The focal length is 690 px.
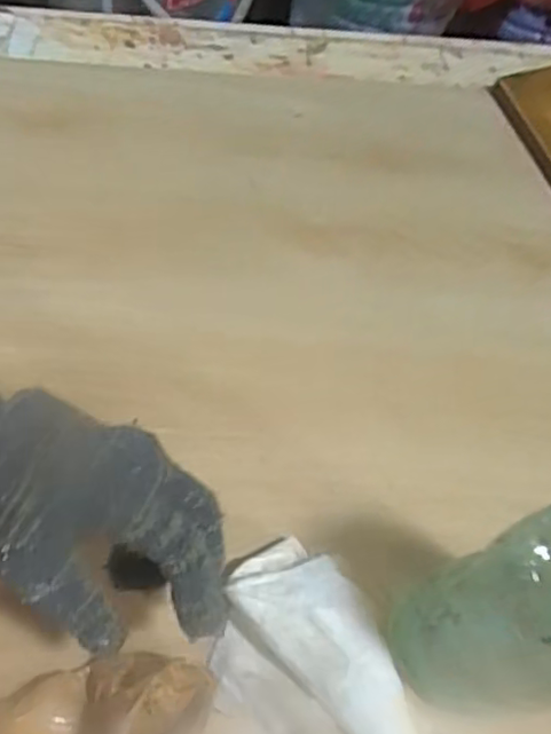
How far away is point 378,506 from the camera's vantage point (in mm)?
406

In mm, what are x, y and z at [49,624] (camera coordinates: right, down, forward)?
(-116, 133, 325)

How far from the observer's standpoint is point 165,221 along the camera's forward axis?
1.572 ft

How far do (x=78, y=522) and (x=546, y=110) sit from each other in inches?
18.41

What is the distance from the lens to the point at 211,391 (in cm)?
42.3

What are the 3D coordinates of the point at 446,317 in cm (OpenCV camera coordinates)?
(10.6, -2.6, 48.1)

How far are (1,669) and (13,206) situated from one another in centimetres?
29.7

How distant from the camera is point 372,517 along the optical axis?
0.402m

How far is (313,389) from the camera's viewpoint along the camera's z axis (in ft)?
1.437

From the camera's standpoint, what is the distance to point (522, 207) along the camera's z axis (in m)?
0.536

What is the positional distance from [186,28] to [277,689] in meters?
0.482

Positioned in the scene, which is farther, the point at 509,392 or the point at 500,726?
the point at 509,392

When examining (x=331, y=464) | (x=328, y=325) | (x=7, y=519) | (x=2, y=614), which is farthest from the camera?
(x=328, y=325)

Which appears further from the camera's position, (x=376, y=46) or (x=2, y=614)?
(x=376, y=46)

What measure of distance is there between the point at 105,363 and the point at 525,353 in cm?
26.8

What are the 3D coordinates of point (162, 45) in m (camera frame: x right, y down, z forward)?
(-0.089, -0.230, 0.559)

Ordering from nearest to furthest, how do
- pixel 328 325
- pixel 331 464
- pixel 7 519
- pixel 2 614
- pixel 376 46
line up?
pixel 7 519
pixel 2 614
pixel 331 464
pixel 328 325
pixel 376 46

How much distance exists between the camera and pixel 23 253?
17.49 inches

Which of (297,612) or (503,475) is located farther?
(503,475)

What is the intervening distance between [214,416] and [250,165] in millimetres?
190

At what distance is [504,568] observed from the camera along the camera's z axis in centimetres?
28.5

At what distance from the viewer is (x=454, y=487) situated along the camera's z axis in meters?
0.420

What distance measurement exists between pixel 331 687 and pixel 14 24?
50.8cm
